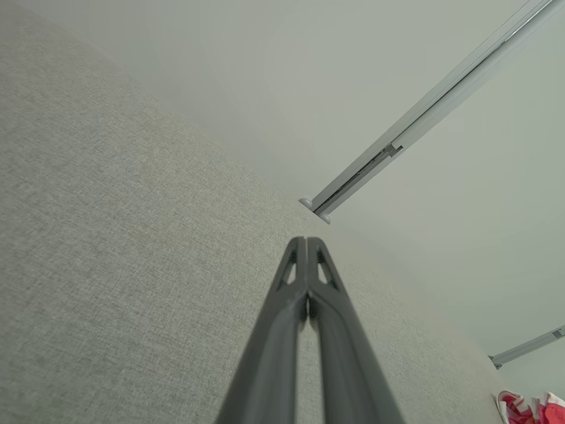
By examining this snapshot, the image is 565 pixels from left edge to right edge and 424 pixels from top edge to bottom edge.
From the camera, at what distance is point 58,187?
19.2cm

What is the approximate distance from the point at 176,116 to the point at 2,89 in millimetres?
168

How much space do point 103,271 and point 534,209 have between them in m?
0.964

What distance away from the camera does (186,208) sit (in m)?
0.252

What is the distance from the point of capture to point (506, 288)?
87.2 cm

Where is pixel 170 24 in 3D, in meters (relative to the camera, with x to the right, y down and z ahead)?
(-0.222, -0.374, 0.606)

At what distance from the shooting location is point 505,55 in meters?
0.551

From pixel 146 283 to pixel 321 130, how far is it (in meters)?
0.580

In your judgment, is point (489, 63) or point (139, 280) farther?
point (489, 63)

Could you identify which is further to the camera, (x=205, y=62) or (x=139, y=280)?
(x=205, y=62)

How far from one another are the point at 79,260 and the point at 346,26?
60.6cm

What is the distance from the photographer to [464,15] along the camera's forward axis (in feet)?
1.731

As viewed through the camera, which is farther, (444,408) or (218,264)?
(444,408)

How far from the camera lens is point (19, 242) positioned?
0.157 metres

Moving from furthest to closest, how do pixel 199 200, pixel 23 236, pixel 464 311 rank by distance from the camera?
pixel 464 311 → pixel 199 200 → pixel 23 236

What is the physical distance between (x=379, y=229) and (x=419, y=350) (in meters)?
0.494

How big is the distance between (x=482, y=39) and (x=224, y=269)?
0.671m

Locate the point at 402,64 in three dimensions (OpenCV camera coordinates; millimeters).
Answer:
(249, -308, 588)

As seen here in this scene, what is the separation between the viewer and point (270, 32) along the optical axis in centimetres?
59.0

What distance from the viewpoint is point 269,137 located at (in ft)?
2.326

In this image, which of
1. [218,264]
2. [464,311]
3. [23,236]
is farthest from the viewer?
[464,311]

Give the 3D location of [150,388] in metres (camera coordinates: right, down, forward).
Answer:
(-0.067, 0.090, 0.148)

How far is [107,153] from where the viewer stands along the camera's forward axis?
238mm
